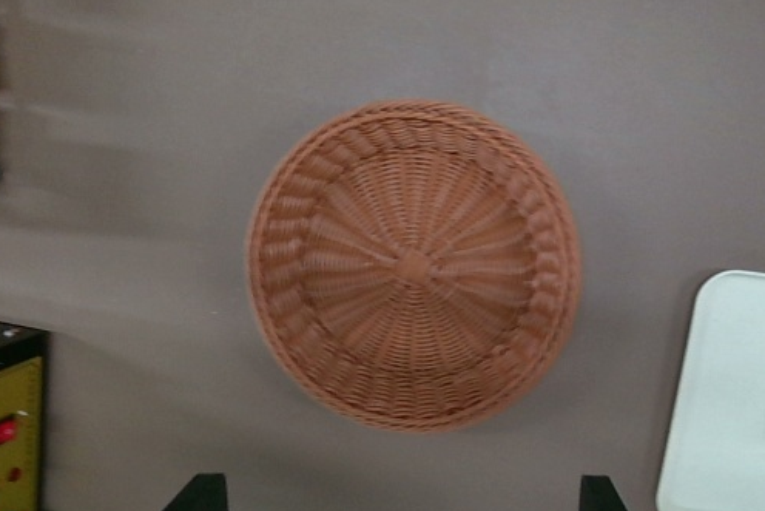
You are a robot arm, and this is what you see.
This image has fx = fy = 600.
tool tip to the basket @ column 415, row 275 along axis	16 in
